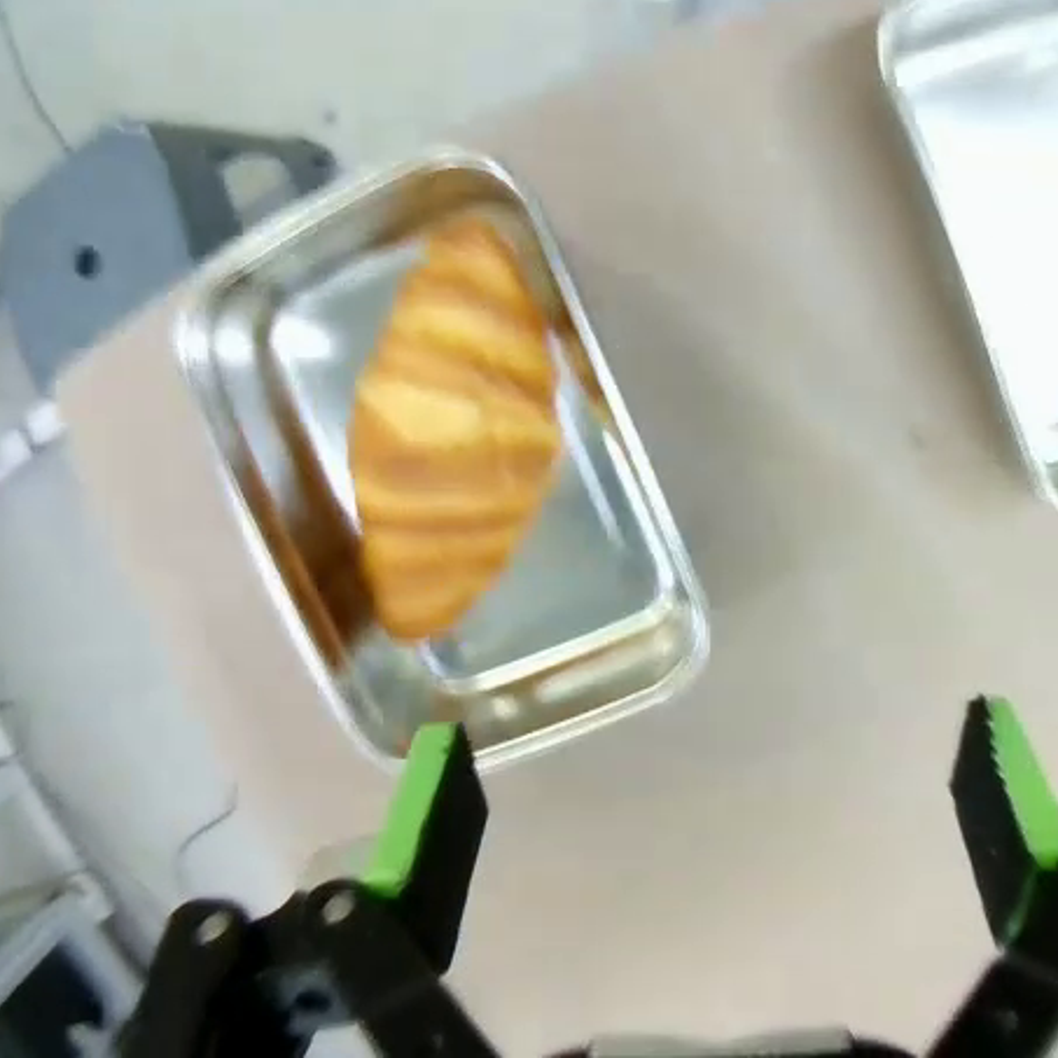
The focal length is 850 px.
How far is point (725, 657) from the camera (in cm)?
31.9
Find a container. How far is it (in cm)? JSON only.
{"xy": [659, 550], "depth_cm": 30.8}
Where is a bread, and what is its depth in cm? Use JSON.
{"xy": [449, 428], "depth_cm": 25.5}
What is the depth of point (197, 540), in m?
0.32
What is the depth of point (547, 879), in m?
0.34
